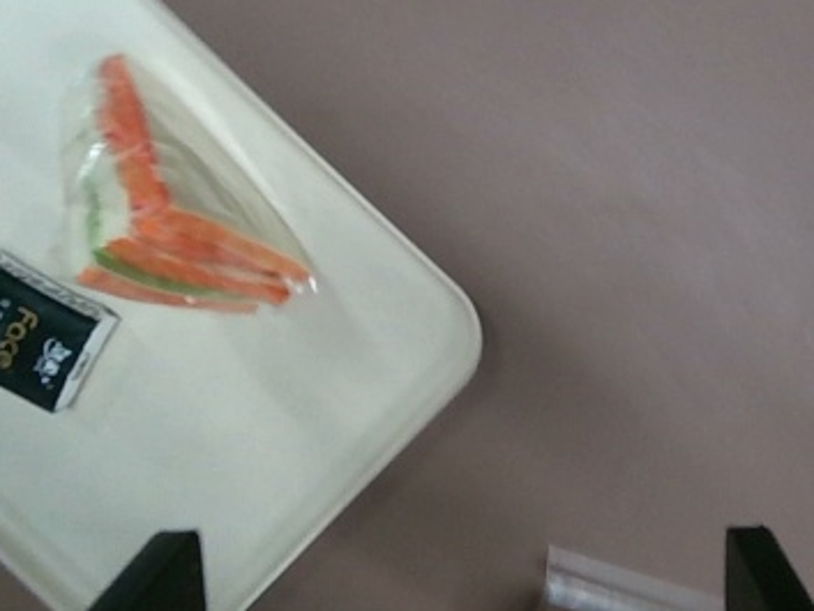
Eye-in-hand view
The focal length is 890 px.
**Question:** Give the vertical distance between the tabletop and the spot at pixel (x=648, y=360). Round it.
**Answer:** It's 0 in up.

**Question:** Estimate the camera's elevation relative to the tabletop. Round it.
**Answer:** It's 18 in up.

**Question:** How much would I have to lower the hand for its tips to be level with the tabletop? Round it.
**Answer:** I'd estimate 12 in.

